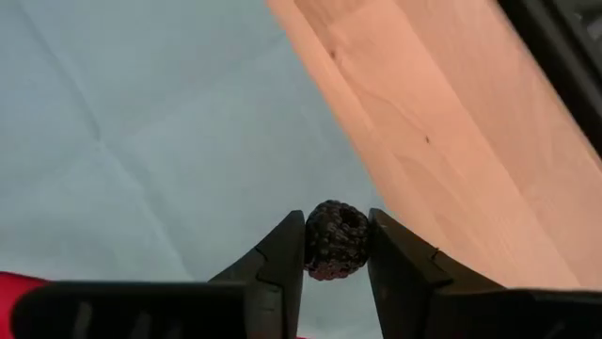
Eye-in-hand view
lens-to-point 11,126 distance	16.3 centimeters
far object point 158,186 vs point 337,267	point 158,186
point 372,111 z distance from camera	16.4 centimeters
